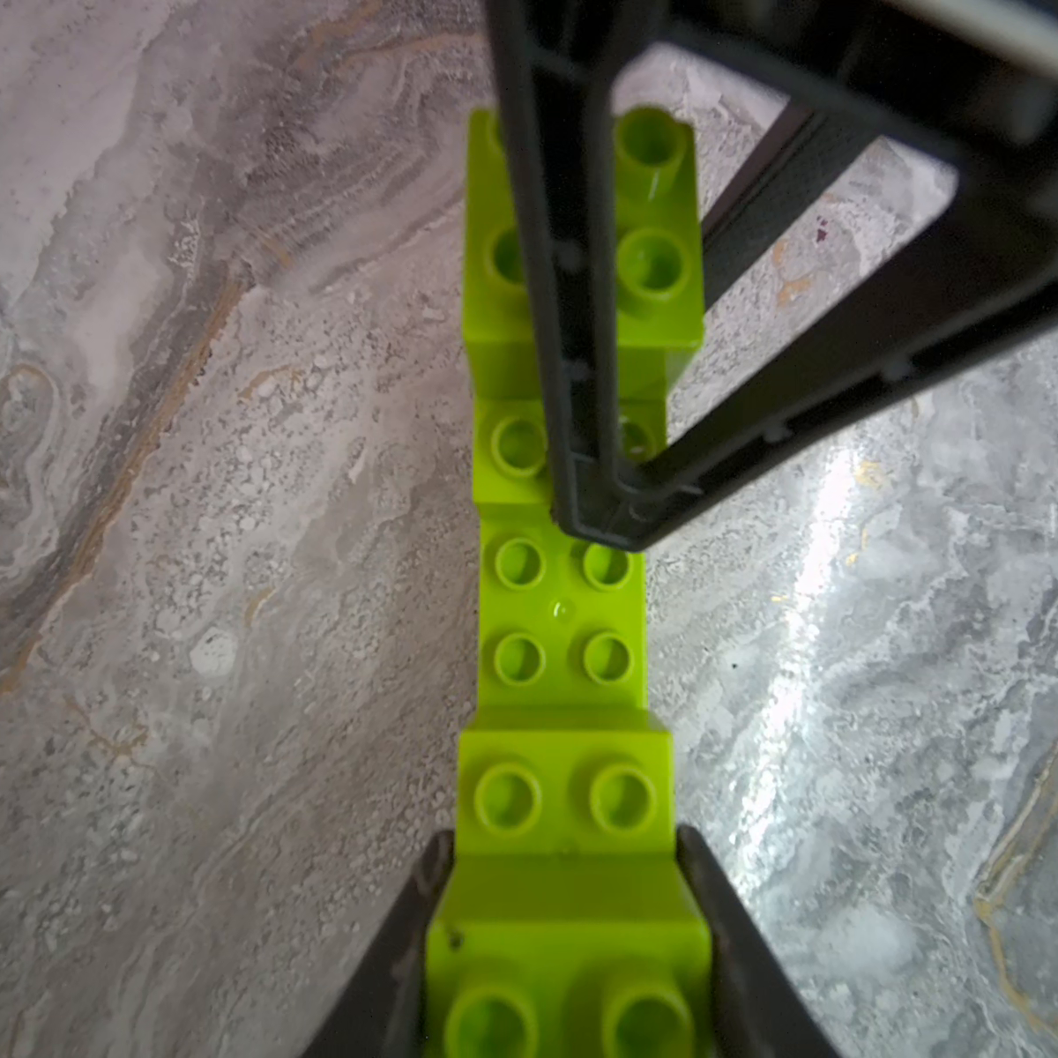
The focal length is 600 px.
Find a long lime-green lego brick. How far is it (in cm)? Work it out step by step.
Pixel: (565, 945)
Edge pixels: (426, 957), (711, 957)
Span in pixels = 711 - 426 = 285 px
Physical span: about 3.2 cm
Depth = focal length * physical span / span in pixels = 600 * 3.2 / 285 = 6.7 cm
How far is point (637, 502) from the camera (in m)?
0.09
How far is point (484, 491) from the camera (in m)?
0.10
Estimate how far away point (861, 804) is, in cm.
15.2
